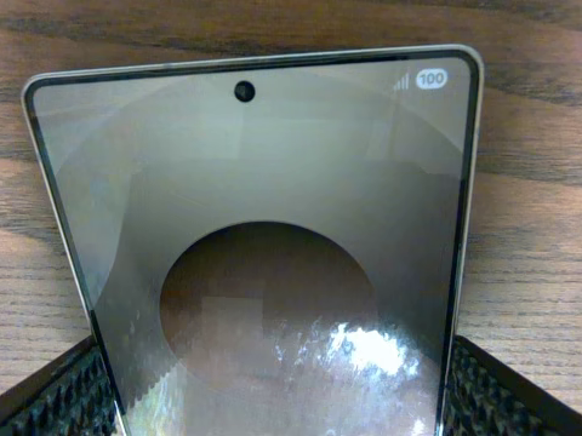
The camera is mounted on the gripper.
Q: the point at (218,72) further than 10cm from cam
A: Nope
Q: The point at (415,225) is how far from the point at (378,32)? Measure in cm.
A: 3.7cm
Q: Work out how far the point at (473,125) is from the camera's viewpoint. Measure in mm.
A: 74mm
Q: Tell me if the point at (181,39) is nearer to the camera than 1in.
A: Nope
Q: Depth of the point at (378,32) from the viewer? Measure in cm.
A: 6.9cm
